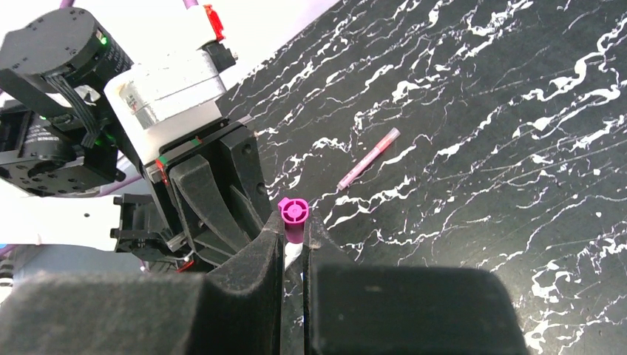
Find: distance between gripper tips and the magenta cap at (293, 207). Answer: roughly 1.6 cm
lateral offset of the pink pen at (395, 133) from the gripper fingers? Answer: right by 12.9 cm
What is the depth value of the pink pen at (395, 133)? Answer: roughly 46.4 cm
